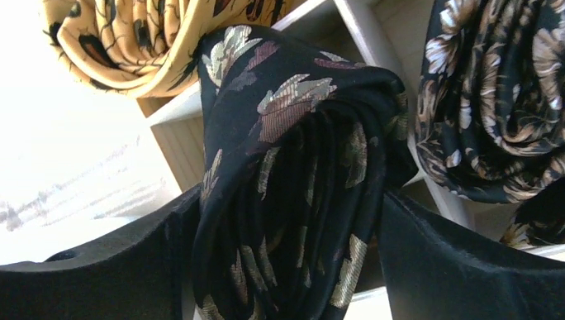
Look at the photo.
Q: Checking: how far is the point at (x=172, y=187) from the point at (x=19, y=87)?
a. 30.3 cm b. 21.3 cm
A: b.
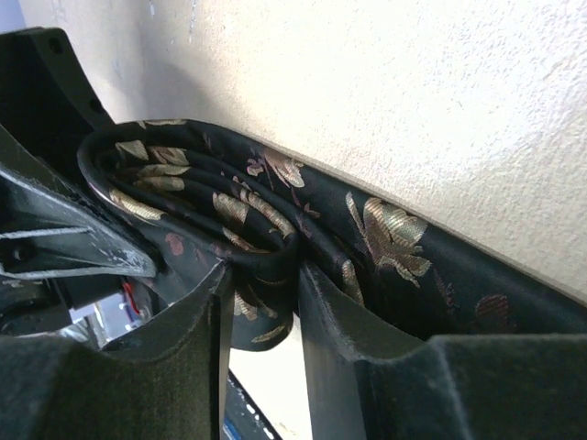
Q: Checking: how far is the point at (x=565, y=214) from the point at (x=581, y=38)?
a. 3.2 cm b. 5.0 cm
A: a.
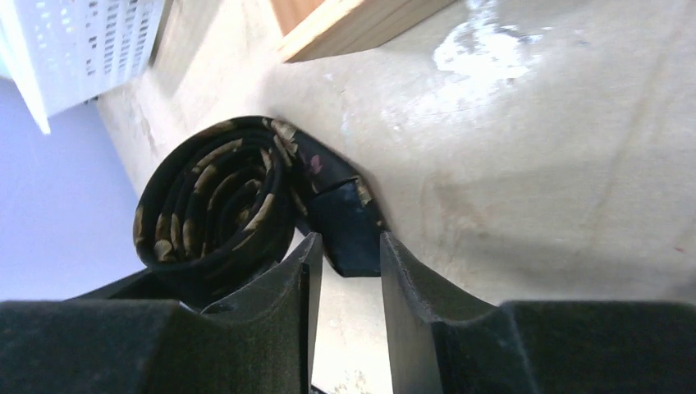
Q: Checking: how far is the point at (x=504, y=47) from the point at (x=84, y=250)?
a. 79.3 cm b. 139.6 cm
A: a.
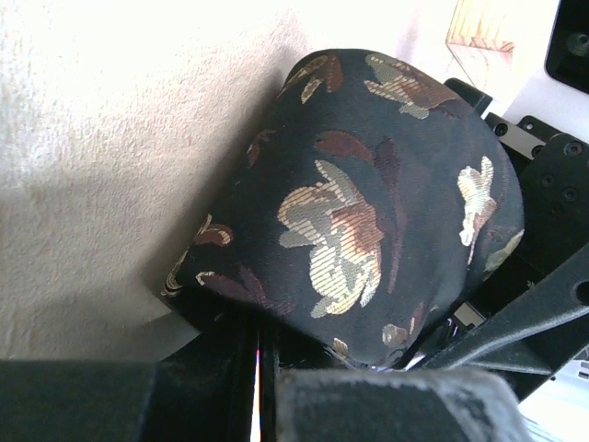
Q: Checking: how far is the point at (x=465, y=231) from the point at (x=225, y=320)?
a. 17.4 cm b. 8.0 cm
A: b.
